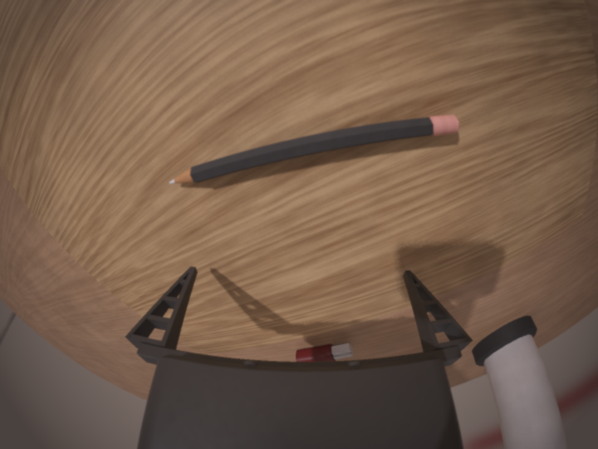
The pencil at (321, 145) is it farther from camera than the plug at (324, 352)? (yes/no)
no
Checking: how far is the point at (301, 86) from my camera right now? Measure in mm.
75
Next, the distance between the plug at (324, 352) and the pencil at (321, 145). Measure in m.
0.162
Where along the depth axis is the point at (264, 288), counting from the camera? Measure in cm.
14.0
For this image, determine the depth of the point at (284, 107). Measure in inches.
3.1
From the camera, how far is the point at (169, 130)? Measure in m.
0.083
